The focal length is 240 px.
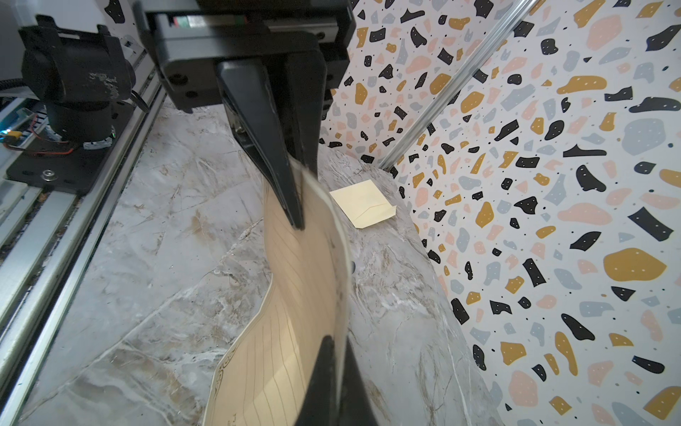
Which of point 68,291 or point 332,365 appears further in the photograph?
point 68,291

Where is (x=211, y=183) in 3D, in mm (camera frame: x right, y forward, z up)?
(-225, 435, 47)

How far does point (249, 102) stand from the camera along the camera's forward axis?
0.354ft

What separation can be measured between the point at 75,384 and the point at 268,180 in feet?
0.890

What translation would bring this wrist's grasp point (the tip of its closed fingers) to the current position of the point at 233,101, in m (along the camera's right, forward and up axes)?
(-0.044, 0.012, 0.095)

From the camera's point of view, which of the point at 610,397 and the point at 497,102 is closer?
the point at 610,397

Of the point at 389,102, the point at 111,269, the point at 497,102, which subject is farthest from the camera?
the point at 389,102

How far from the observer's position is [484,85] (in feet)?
2.273

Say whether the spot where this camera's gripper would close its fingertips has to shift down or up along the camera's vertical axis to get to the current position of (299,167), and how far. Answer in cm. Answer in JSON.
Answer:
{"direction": "up", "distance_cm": 7.2}

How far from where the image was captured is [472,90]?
719 mm

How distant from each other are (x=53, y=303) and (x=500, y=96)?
36.37 inches

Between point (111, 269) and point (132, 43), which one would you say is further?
point (132, 43)

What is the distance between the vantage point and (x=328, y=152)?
0.740 m

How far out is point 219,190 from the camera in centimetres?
43.5

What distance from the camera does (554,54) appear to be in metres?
0.565

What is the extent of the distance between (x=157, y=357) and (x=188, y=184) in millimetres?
247

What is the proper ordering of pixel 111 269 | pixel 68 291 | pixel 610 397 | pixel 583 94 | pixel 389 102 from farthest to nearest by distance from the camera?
pixel 389 102
pixel 583 94
pixel 610 397
pixel 111 269
pixel 68 291

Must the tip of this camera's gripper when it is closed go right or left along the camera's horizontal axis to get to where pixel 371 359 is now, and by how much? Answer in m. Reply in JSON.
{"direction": "right", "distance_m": 0.064}

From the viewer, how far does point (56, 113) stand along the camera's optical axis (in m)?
0.304

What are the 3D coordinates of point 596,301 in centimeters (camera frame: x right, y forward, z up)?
(47.8, 43.8, -15.5)

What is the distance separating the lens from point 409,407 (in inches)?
15.43

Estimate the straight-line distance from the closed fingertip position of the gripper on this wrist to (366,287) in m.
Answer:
0.419

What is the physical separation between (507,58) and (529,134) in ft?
0.742

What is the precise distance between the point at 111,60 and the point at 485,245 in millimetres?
769

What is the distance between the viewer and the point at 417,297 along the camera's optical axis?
56.8cm

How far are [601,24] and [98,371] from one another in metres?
0.985

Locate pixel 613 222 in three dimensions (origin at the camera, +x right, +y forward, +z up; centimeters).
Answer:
(51.3, 44.0, -2.1)
